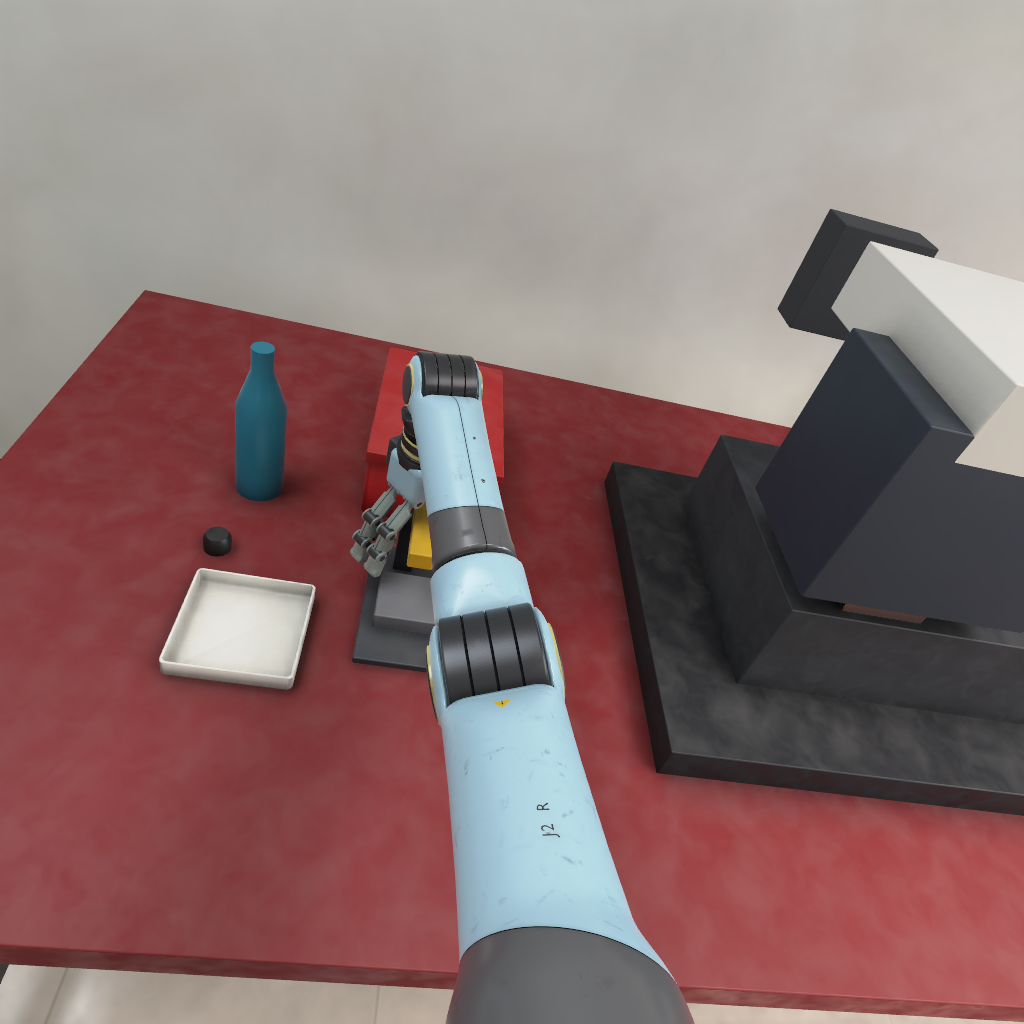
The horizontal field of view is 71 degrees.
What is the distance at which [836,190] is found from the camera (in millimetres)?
1340

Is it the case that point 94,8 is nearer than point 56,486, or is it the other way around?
point 56,486

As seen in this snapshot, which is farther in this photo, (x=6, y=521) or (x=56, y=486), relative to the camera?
(x=56, y=486)

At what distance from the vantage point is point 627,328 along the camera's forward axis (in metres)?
1.519

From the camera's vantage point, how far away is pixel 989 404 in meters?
0.573

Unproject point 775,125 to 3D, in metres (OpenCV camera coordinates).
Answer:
(0.465, -0.682, 1.265)

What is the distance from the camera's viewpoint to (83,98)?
1.219 m

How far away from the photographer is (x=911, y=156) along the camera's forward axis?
130.3 cm

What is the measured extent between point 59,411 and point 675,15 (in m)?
1.113

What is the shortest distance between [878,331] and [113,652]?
0.839 meters

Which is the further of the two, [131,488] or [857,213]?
[857,213]

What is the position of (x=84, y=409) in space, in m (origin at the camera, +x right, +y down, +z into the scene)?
(-0.583, -0.140, 0.978)

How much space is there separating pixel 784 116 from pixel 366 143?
73.7 centimetres

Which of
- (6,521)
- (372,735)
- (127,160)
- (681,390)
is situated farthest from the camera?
(681,390)

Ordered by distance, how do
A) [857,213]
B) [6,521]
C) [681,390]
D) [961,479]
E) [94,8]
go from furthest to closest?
[681,390] → [857,213] → [94,8] → [6,521] → [961,479]

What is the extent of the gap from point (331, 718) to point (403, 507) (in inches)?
9.17

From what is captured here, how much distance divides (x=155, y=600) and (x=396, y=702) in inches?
11.30

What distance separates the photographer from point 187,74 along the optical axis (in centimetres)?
119.9

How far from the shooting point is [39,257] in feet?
4.586

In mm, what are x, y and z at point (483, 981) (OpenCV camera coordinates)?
(-12, 196, 300)

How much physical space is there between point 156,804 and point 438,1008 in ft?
2.864

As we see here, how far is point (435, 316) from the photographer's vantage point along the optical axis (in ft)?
4.901

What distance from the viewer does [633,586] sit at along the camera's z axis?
940 mm
